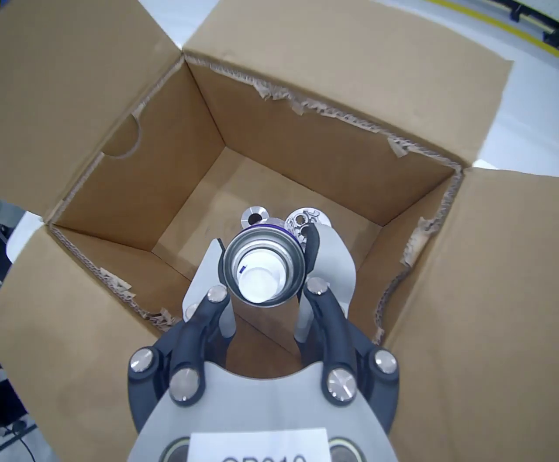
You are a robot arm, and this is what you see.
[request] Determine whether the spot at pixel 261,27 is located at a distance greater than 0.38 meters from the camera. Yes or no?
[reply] No.
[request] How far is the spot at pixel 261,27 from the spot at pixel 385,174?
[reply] 0.204 meters.
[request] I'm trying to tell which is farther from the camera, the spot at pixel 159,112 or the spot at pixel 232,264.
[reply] The spot at pixel 159,112.
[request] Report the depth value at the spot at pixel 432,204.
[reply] 0.172 meters.
